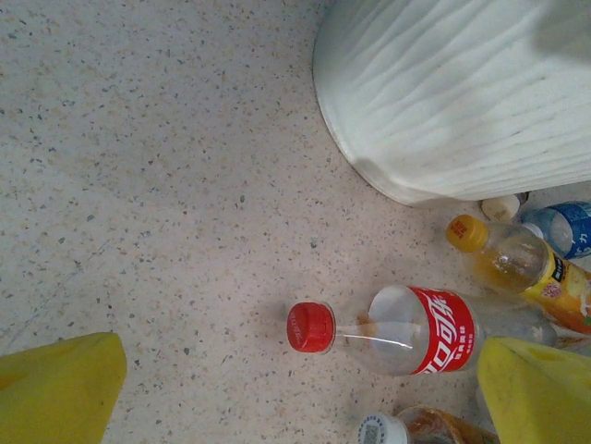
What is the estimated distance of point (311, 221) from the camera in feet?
0.91

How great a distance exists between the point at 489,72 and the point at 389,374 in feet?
0.64

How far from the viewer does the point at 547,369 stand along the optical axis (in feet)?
0.23

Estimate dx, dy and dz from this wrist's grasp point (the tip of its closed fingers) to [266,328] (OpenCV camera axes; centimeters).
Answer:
(-2.1, 3.8, 15.1)

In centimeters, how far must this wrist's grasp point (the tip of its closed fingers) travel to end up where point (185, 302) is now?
14.8

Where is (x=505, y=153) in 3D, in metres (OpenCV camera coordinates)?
(0.125, -0.041, 0.212)

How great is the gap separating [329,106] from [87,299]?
8.59 inches

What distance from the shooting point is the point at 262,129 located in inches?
10.75

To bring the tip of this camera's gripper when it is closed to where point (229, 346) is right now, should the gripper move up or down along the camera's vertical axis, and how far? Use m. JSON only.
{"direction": "down", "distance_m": 0.046}

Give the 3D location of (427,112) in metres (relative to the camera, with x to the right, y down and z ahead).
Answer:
(0.082, -0.068, 0.222)

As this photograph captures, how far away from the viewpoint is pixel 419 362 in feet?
0.76

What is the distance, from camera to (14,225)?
0.620ft

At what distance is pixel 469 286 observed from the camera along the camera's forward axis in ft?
1.15

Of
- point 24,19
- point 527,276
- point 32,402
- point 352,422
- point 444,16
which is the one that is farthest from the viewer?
point 527,276

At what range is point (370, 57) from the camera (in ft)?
0.78

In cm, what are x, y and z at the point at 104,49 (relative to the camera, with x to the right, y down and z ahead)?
(-12.2, -11.0, 22.8)

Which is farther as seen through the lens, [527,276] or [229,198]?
[527,276]

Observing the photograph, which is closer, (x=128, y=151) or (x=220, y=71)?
(x=128, y=151)

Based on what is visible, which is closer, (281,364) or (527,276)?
(281,364)

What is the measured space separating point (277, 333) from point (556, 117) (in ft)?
0.67

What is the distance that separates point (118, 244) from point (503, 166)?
24.0 cm

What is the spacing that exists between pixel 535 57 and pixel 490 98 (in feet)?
0.09

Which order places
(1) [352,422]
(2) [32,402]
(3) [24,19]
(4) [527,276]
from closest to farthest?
(2) [32,402] < (3) [24,19] < (1) [352,422] < (4) [527,276]

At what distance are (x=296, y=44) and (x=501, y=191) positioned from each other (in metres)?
0.20

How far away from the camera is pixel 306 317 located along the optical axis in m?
0.21

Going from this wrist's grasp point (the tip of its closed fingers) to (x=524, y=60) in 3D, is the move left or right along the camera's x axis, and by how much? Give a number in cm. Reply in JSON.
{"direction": "right", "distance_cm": 10.7}

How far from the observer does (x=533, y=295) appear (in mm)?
324
